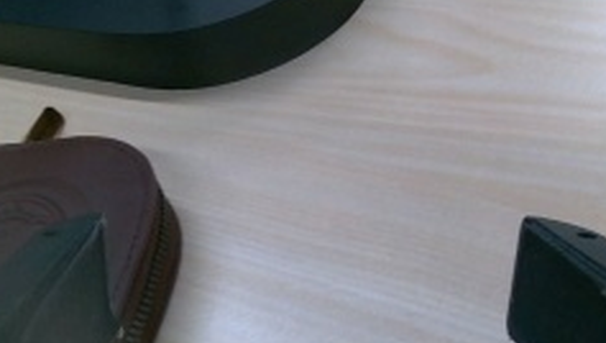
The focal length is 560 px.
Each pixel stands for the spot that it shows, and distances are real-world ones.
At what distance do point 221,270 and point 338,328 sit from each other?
0.043m

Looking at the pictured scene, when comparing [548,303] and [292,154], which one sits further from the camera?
[292,154]

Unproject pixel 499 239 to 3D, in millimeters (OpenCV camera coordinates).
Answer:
(57, 20, 166)

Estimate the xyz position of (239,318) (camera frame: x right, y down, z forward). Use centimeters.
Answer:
(-1.9, 4.4, 16.3)

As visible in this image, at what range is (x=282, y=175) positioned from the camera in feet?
0.637

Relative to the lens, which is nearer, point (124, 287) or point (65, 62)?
point (124, 287)

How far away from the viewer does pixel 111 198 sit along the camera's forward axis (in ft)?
0.546

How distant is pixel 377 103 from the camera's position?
0.207m

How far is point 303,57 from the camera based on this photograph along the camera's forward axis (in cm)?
23.0

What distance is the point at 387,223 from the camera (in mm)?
175

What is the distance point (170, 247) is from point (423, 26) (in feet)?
0.436

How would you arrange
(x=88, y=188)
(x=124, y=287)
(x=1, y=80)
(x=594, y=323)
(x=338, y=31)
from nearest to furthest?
(x=594, y=323) → (x=124, y=287) → (x=88, y=188) → (x=338, y=31) → (x=1, y=80)

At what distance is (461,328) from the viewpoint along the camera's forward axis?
0.496 ft

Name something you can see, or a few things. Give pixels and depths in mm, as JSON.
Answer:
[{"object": "table", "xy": [435, 98], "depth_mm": 204}]

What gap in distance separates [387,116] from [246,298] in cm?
8.3

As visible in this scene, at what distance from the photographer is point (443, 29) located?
0.738ft

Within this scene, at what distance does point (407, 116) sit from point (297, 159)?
42 mm

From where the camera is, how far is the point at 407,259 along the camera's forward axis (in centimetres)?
16.7
